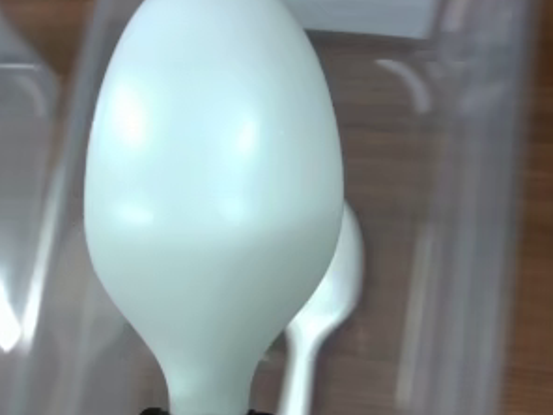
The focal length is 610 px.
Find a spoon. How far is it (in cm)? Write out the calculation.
Pixel: (215, 146)
Opposite edges: (92, 260), (329, 260)
Size in pixels = 329 - 92 = 237 px
Physical size ≈ 3.5 cm
Depth = focal length × physical size / size in pixels = 610 × 3.5 / 237 = 9.0 cm
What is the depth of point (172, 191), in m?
0.083
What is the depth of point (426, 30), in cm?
25.8
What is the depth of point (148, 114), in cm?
8.4
